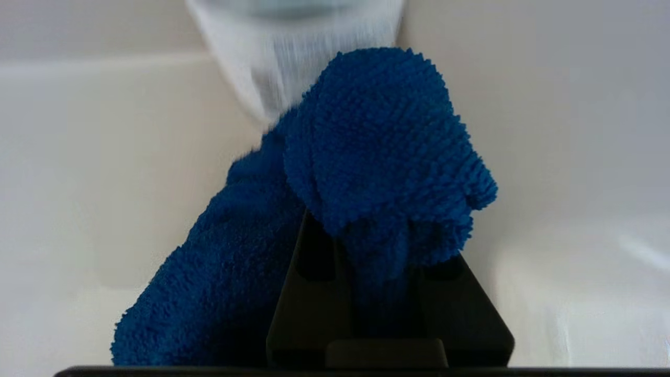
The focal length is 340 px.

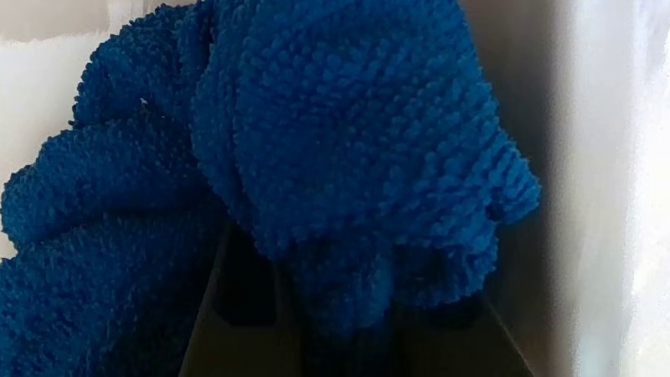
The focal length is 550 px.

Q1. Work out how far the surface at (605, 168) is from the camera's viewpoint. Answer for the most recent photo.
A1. 19.4 cm

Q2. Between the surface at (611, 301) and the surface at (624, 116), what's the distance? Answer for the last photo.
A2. 6.8 cm

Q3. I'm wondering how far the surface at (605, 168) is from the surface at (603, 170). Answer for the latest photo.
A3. 0.1 cm

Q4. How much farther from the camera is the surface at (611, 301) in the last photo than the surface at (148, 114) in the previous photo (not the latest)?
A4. 2.8 cm

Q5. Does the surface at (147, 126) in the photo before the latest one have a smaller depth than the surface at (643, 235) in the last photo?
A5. yes

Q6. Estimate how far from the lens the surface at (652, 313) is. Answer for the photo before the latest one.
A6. 21.5 cm

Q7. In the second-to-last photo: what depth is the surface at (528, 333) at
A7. 20.0 cm

